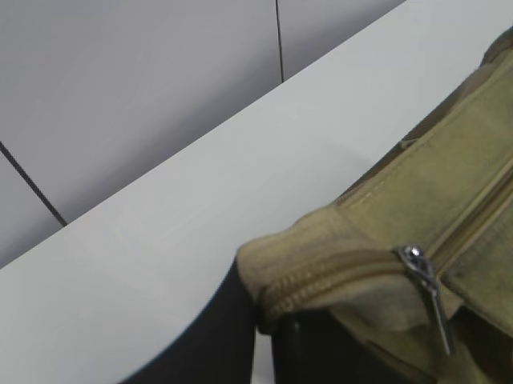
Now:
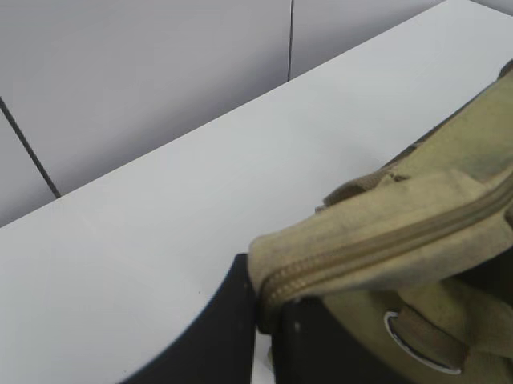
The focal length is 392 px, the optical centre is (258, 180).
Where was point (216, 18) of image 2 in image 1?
[201, 29]
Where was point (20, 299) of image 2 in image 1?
[33, 333]
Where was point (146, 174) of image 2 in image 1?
[147, 193]
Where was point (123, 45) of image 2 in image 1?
[110, 67]
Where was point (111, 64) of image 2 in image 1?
[101, 88]
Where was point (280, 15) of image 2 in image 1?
[266, 18]
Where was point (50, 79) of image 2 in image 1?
[42, 110]
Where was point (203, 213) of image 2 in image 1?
[207, 227]
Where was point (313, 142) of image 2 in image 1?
[311, 142]
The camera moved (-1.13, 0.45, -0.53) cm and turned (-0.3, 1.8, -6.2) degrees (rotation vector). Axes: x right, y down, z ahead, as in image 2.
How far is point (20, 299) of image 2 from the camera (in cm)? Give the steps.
Same point in image 1: (33, 333)
Lens distortion: small
With the camera's turn undone = (33, 333) rotated by (0.3, -1.8, 6.2) degrees = (1, 307)
Parallax in x = 1 − 20 = -19 px
Pixels from centre = 1 − 258 = -257 px
Depth = (focal length × move right − pixels from centre × move ahead) / parallax = (392 × (-1.13) − (-257) × (-0.53)) / (-19) = (-442.96 − 136.21) / (-19) = -579.17 / (-19) = 30.5 cm
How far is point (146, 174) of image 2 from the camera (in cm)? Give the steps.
Same point in image 1: (147, 193)
Lens distortion: small
With the camera's turn undone = (147, 193) rotated by (0.3, -1.8, 6.2) degrees = (133, 178)
Parallax in x = 133 − 146 = -13 px
Pixels from centre = 133 − 258 = -125 px
Depth = (focal length × move right − pixels from centre × move ahead) / parallax = (392 × (-1.13) − (-125) × (-0.53)) / (-13) = (-442.96 − 66.25) / (-13) = -509.21 / (-13) = 39.2 cm
